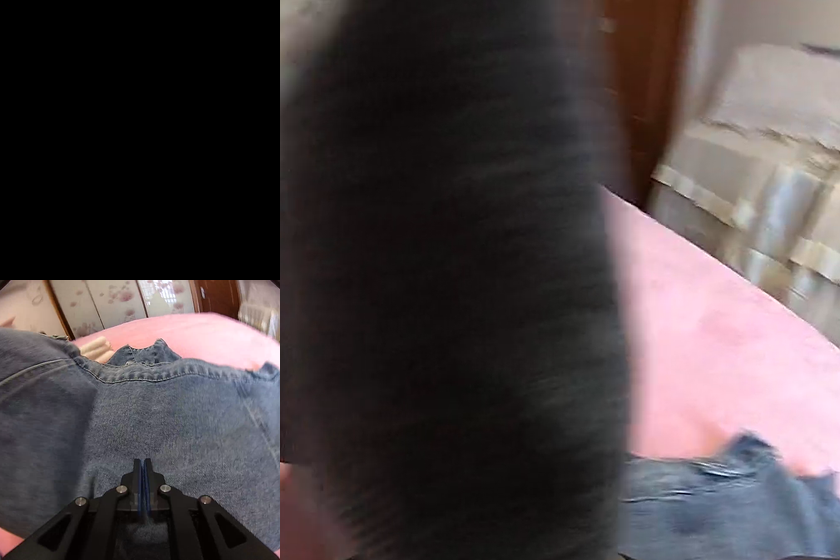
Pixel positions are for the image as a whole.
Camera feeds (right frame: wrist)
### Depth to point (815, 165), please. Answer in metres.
approx. 1.330 metres

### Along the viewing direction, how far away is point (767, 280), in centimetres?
approx. 140.3 centimetres

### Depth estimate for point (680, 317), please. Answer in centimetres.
approx. 62.7 centimetres

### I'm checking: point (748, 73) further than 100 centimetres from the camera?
yes

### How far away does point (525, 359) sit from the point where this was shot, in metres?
approx. 0.053 metres

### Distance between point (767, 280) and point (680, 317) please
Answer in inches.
approx. 35.4 inches

